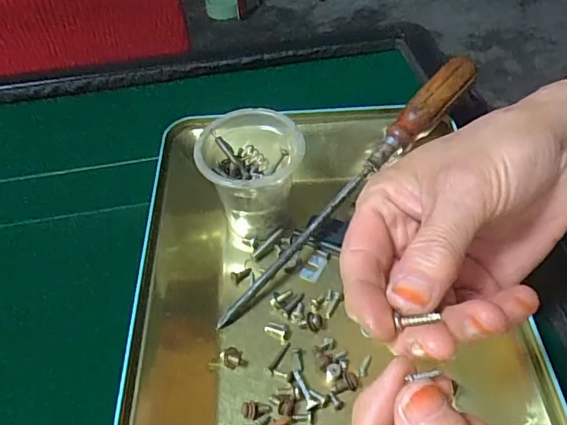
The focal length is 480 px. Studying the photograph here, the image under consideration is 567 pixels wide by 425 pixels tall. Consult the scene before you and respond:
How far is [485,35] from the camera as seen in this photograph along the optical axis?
5.466 ft

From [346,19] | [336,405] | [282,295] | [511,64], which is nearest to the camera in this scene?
[336,405]

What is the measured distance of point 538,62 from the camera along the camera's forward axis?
1.517 m

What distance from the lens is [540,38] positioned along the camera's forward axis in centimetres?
156.2

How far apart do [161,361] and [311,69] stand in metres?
0.295

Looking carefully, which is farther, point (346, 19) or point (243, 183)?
point (346, 19)

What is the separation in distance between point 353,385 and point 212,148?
0.541 feet

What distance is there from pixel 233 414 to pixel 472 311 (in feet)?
0.489

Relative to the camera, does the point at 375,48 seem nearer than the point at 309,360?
No

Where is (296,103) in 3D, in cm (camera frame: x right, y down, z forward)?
(1.3, -11.0, 48.5)

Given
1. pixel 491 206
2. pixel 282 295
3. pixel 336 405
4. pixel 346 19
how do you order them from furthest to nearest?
pixel 346 19
pixel 282 295
pixel 336 405
pixel 491 206

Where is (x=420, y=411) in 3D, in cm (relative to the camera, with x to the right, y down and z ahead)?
(4.3, 6.2, 14.9)

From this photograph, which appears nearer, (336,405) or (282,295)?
(336,405)

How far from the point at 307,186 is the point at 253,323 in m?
0.111

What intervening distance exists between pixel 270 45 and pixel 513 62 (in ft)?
2.871

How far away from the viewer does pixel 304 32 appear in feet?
5.971

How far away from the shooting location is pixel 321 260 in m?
0.314

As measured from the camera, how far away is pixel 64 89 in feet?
1.406

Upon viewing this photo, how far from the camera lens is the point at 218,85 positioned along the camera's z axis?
0.456 m

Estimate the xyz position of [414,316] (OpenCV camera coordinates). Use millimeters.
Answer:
(48, 38, 176)

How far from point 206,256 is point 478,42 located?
1650 mm

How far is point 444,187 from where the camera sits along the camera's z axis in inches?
7.73

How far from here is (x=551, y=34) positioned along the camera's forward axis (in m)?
1.573
